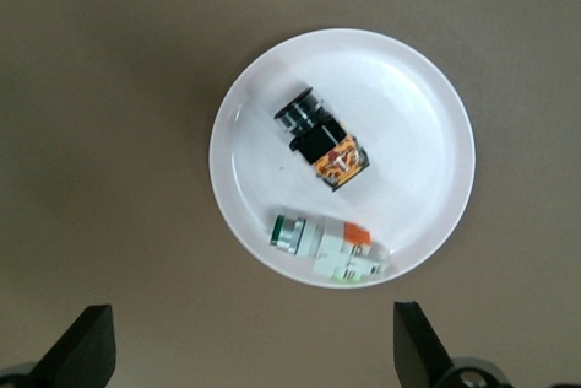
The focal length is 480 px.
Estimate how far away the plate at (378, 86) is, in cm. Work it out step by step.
Physical size ≈ 18.6 cm
Edges: (210, 158), (474, 158)
Size in the image = 474 - 210 = 264 px
Distance from the camera = focal length * physical size / size in the image = 480 * 18.6 / 264 = 33.8 cm
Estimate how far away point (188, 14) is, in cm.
34.2
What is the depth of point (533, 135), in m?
0.331
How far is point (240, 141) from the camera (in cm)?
35.1
